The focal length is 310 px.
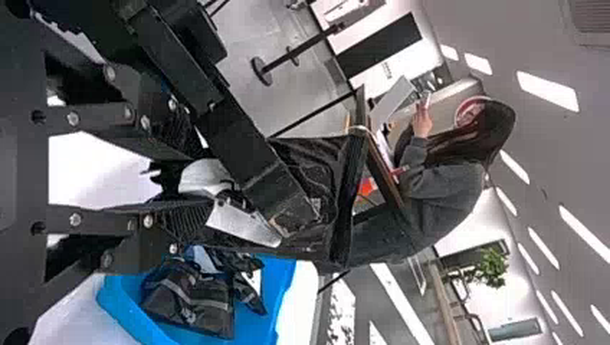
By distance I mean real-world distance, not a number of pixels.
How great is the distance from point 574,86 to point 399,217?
9.706ft

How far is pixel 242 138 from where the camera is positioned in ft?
0.564

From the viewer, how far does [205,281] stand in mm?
413

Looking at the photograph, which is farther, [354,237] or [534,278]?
[534,278]

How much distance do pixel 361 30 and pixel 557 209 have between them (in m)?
4.642

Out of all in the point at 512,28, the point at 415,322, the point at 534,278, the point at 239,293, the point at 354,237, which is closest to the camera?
the point at 239,293

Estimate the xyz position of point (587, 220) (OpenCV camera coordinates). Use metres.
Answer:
(3.465, 0.616, 3.856)

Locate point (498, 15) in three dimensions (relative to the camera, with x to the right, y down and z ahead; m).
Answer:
(2.323, -1.922, 3.799)

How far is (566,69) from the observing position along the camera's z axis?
3.053 metres

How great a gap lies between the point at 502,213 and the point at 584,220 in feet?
8.709

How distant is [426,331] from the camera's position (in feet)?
15.046

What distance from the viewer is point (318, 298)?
2343mm

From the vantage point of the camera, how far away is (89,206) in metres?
0.354

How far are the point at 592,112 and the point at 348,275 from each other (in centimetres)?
280.1

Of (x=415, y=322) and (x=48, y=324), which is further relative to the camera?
(x=415, y=322)

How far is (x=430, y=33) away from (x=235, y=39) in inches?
184.94

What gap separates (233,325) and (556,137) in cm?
458.3

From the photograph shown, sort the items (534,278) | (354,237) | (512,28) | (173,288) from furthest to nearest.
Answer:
(534,278)
(512,28)
(354,237)
(173,288)

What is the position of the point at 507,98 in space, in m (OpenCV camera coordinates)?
(2.926, -1.079, 4.584)

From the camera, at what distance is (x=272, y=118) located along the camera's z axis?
116.78 inches

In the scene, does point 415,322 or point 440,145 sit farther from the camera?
point 415,322

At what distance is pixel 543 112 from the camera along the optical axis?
3.800m

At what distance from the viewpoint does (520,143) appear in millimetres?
4793
